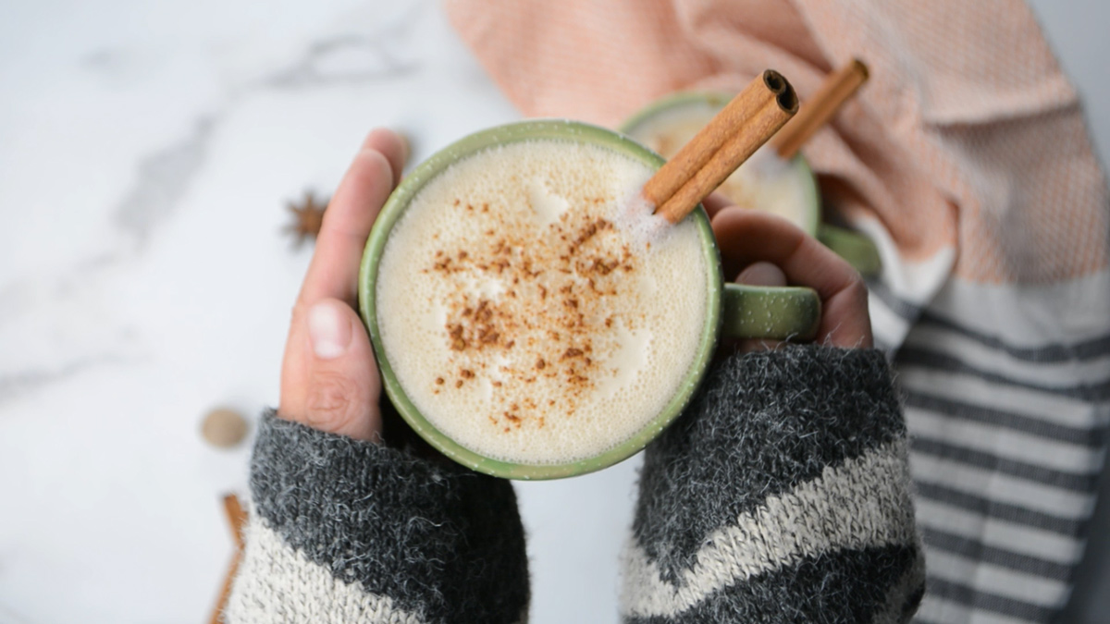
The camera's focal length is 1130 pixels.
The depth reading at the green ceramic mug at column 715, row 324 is 30.4 centimetres.
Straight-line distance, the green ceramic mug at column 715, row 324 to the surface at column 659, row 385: 2.3 centimetres.
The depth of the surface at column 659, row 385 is 31.0 centimetres.
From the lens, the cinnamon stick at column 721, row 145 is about 29.3 centimetres away.
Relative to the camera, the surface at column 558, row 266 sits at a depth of 30.5 centimetres.
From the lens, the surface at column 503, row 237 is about 30.4 centimetres away.
